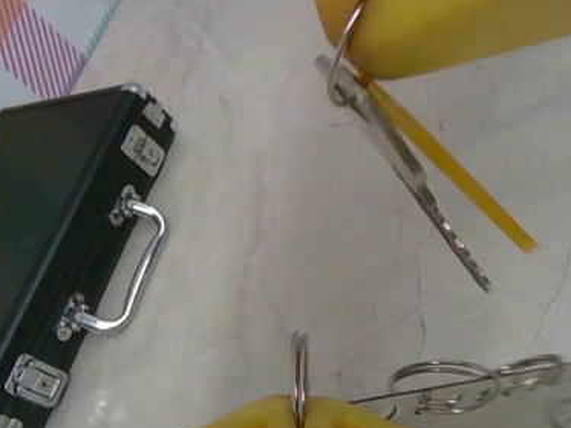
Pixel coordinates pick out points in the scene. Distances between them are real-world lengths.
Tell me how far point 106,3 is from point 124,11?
77 millimetres

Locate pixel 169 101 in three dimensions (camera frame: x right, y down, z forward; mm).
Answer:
(-112, -109, 583)

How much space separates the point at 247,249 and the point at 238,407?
0.364 ft

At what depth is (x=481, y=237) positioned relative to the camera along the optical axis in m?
0.339

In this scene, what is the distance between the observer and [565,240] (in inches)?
12.33

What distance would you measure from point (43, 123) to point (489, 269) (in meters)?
0.408

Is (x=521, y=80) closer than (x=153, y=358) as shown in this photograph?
Yes

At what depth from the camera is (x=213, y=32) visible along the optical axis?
610 millimetres

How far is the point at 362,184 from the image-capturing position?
40.5cm

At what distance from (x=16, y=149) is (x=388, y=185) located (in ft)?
1.134

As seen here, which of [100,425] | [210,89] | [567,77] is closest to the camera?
[567,77]

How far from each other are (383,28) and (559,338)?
26.5cm

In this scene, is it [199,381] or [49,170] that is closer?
[199,381]

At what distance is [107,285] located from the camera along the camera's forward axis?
0.475 metres

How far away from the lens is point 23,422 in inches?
16.04

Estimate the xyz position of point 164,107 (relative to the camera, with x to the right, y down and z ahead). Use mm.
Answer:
(-116, -103, 580)

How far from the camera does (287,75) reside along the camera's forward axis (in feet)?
1.673

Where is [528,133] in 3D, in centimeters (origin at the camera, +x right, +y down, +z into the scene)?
(14.7, -4.9, 35.9)

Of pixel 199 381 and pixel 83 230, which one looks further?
pixel 83 230

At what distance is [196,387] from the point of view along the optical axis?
383mm

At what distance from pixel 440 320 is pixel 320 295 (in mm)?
79

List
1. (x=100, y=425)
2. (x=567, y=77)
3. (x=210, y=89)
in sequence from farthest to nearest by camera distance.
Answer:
(x=210, y=89) → (x=100, y=425) → (x=567, y=77)

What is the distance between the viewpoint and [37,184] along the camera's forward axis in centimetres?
48.8
